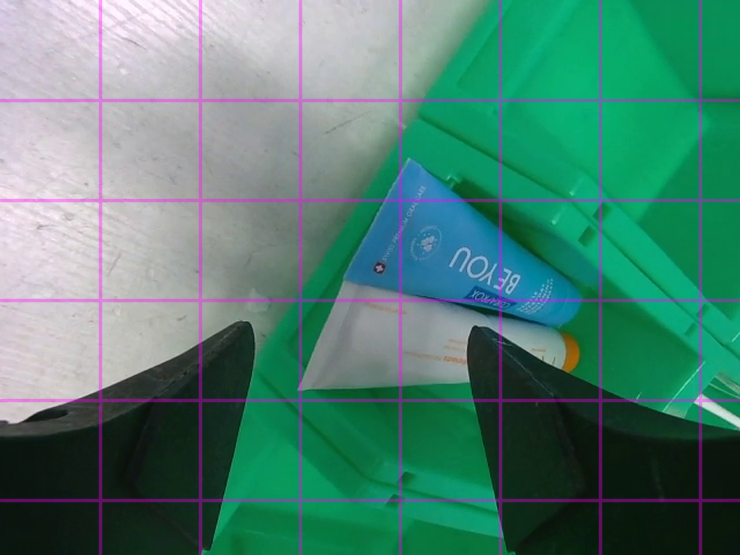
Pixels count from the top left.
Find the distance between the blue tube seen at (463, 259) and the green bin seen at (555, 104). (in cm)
10.7 cm
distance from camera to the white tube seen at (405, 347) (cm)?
18.8 cm
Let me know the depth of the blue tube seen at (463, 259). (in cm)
18.1 cm
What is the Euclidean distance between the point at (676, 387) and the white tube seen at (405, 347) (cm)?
14.3 cm
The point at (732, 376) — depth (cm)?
23.6 cm
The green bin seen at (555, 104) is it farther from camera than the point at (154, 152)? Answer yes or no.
Yes
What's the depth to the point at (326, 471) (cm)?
17.6 cm
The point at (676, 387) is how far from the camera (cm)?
22.1 cm
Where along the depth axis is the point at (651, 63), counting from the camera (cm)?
23.6 cm
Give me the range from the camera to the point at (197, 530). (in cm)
9.9 cm
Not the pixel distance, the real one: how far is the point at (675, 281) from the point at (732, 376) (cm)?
9.0 cm
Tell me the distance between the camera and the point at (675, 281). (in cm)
19.1 cm
